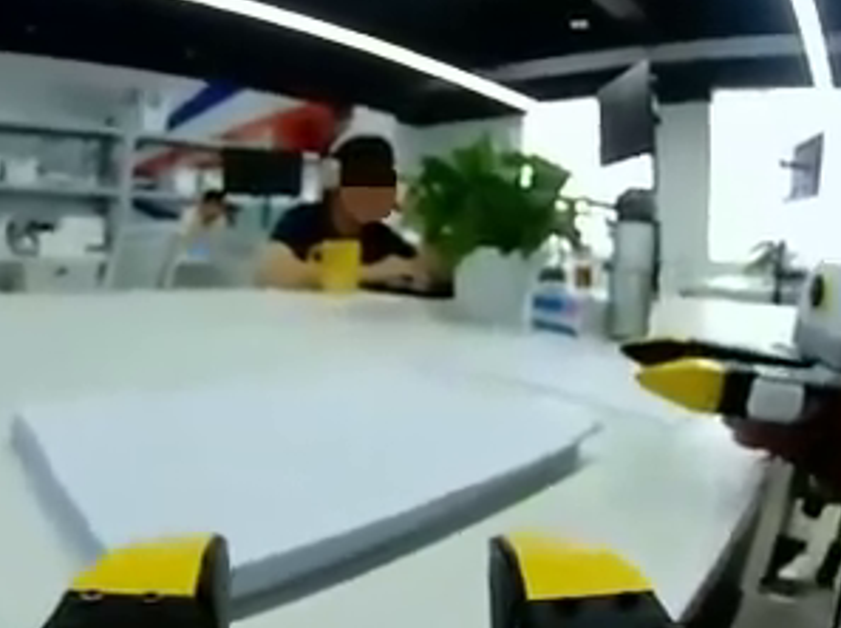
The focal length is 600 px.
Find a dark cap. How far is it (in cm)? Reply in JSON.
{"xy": [363, 157], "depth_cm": 152.6}
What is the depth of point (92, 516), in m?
0.210
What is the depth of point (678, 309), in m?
1.228
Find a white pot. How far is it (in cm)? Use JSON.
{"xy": [496, 284], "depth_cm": 98.5}
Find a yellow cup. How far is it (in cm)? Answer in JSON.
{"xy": [338, 256], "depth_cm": 139.1}
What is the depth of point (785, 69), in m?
4.278
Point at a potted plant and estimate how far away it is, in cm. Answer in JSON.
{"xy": [488, 205], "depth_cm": 94.6}
